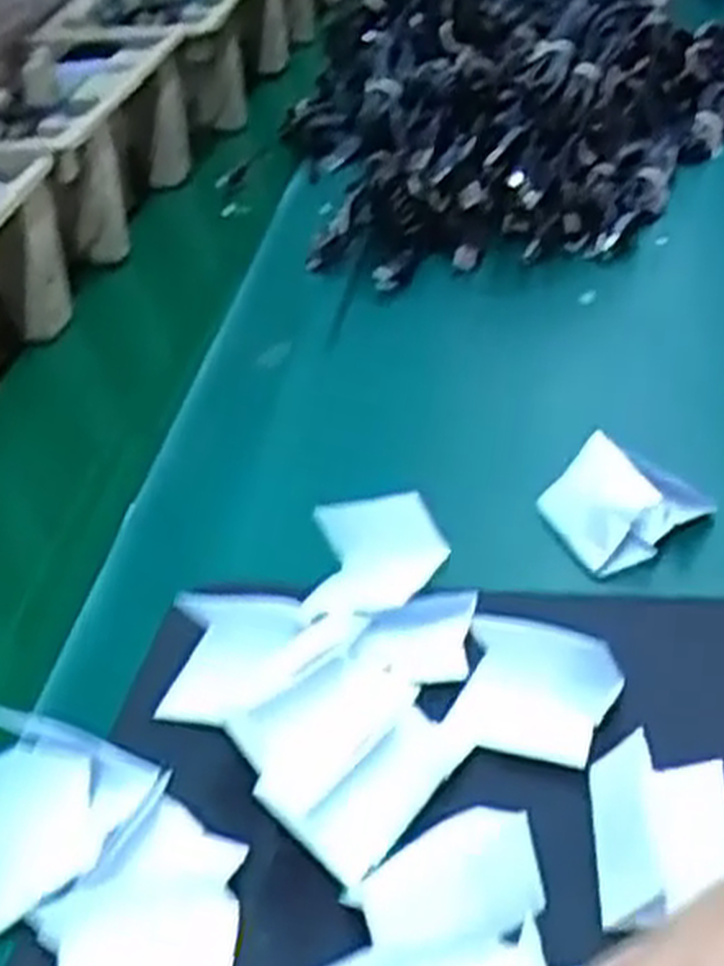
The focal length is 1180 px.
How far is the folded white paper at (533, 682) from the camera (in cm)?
45.4
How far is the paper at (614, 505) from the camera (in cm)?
54.7
